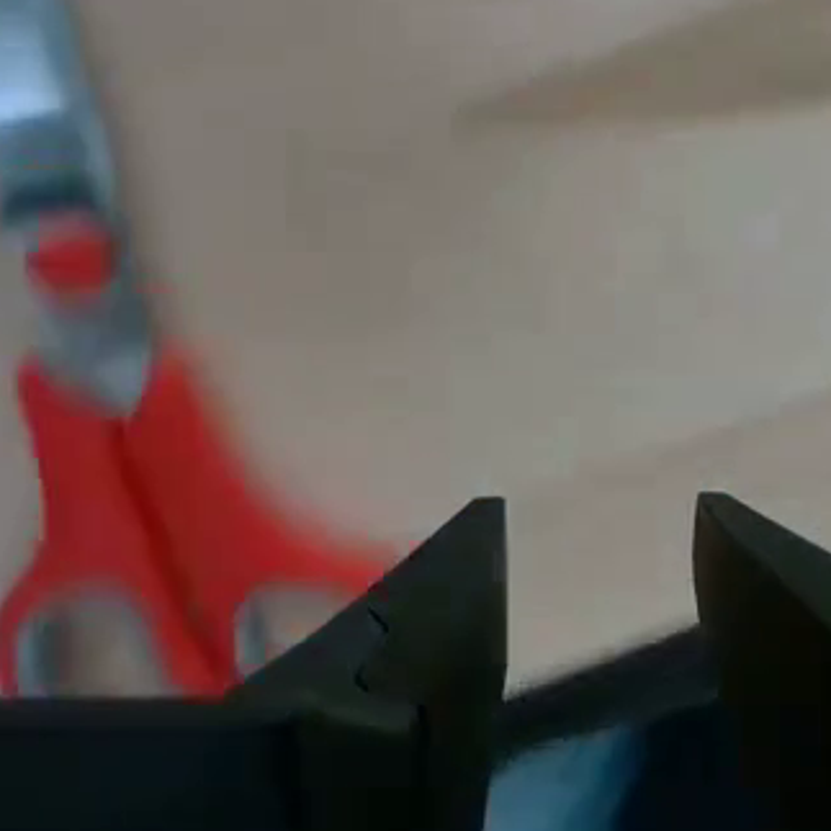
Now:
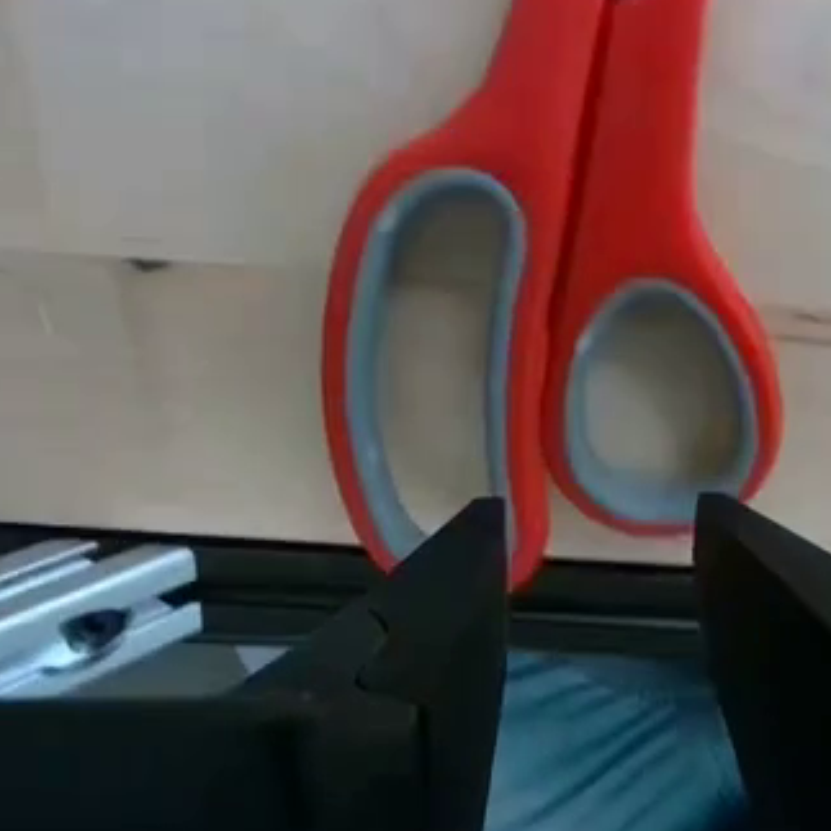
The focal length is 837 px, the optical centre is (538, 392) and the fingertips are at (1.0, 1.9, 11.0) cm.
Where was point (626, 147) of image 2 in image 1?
[199, 511]
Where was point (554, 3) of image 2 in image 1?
[73, 461]
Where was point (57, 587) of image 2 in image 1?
out of view
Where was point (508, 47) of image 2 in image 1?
[52, 508]
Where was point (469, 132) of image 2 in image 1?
[52, 571]
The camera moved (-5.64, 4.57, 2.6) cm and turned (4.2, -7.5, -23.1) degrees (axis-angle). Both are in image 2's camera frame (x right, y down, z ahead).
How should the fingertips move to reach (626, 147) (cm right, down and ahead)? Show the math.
Match in image 1: (199, 511)
Lens distortion: small
Corrected for the turn = (199, 511) rotated by (-4.2, 7.5, 23.1) degrees = (286, 449)
Disparity in x = 286 - 626 = -340 px
Pixels from centre = 286 - 538 = -252 px
Depth = (focal length * move right - pixels from centre * move ahead) / disparity = (837 * (-5.64) - (-252) * 2.6) / (-340) = (-4720.68 - (-655.2)) / (-340) = -4065.48 / (-340) = 12.0 cm
Right of the camera = (x - centre x) * depth / focal length = (626 - 538) * 12.0 / 837 = 1.3 cm
Down from the camera = (y - centre y) * depth / focal length = (147 - 392) * 12.0 / 837 = -3.5 cm
From the fingertips = (right, down, depth) - fingertips = (1.3, -3.5, 12.0) - (1.0, 1.9, 11.0) = (0.3, -5.4, 1.0) cm
If I closed now, would that point be between the fingertips? no
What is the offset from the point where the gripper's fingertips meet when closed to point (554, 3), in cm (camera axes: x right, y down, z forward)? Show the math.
Match in image 1: (73, 461)
Lens distortion: small
Corrected for the turn = (73, 461) rotated by (-4.2, 7.5, 23.1) degrees = (202, 359)
Disparity in y = 359 - 3 = 356 px
Pixels from centre = 359 - 392 = -33 px
Depth = (focal length * move down - pixels from centre * move ahead) / disparity = (837 * 4.57 - (-33) * 2.6) / 356 = (3825.09 - (-85.8)) / 356 = 3910.89 / 356 = 11.0 cm
Right of the camera = (x - centre x) * depth / focal length = (554 - 538) * 11.0 / 837 = 0.2 cm
Down from the camera = (y - centre y) * depth / focal length = (3 - 392) * 11.0 / 837 = -5.1 cm
From the fingertips = (right, down, depth) - fingertips = (0.2, -5.1, 11.0) - (1.0, 1.9, 11.0) = (-0.8, -7.0, 0.0) cm
If I closed now, would that point be between the fingertips? no
